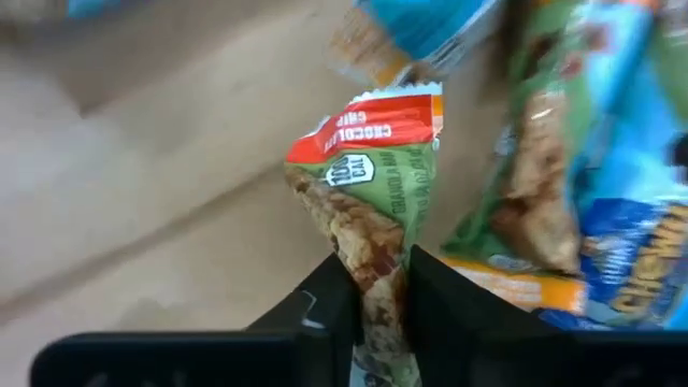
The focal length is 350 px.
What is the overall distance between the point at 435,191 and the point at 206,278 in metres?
0.080

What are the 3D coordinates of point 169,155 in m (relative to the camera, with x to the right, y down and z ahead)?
(-0.053, -0.012, 0.104)

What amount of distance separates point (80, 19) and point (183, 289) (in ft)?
0.272

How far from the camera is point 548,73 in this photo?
8.7cm

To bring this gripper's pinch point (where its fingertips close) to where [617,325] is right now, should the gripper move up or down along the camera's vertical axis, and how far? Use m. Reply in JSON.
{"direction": "down", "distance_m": 0.020}

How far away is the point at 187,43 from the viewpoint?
3.83 inches

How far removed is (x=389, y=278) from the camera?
0.257ft

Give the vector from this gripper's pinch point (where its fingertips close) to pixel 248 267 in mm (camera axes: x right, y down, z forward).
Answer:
(-42, 4, 5)

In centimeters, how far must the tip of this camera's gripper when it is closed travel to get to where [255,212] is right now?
4.2

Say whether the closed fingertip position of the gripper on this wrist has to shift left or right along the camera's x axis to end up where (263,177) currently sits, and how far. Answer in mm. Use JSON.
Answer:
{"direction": "left", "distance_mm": 36}

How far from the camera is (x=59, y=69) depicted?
96 mm

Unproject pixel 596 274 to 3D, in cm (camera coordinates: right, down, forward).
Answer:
(7.0, 2.2, 9.7)

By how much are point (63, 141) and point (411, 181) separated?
100mm

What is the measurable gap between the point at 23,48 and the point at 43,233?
5.3 cm

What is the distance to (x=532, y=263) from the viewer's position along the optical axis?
0.098 m

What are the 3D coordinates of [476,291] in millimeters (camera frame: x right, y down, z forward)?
(27, 20, 73)

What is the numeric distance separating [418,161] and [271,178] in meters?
0.049

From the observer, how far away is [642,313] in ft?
0.333

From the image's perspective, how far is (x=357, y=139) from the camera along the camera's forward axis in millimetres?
83

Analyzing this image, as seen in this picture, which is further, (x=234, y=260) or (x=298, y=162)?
(x=234, y=260)

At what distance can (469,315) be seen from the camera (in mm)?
62

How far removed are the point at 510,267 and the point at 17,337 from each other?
15.7cm

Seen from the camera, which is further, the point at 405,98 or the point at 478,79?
the point at 478,79

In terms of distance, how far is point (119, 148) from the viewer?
0.102 m
